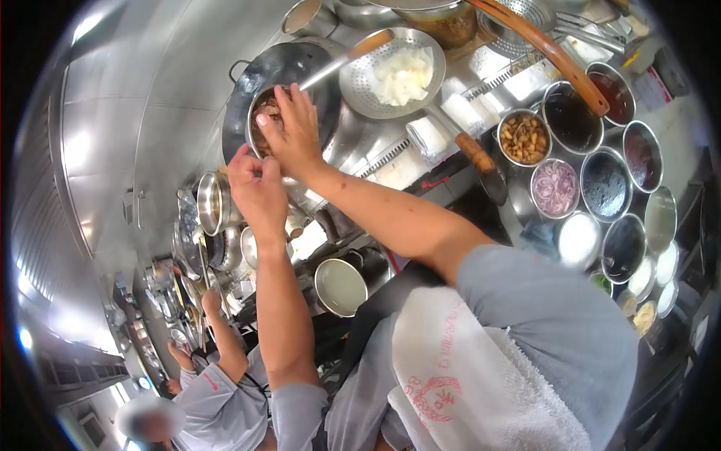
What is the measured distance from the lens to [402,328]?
0.21 metres

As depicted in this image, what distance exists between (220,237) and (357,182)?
0.93 m

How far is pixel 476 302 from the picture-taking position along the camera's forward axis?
185 mm

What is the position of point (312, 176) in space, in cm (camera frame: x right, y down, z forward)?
(-7.7, -7.7, 31.6)

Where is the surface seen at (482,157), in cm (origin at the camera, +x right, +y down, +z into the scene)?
(20.1, -12.7, 34.9)

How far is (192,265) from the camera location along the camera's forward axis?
106.4cm

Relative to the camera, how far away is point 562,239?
0.35 meters

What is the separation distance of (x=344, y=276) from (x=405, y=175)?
21.06 inches

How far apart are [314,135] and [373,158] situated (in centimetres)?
34.0

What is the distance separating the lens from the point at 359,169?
68.3 cm

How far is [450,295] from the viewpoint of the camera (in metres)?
0.20

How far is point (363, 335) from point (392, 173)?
1.313 feet

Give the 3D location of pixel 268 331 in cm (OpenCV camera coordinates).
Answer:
(-14.2, 14.6, 29.2)

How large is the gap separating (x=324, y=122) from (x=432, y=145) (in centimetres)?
30.8

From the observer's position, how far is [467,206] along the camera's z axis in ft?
4.22

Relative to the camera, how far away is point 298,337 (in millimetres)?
309

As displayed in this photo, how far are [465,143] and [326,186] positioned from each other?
26.0cm

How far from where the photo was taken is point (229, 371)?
554 mm
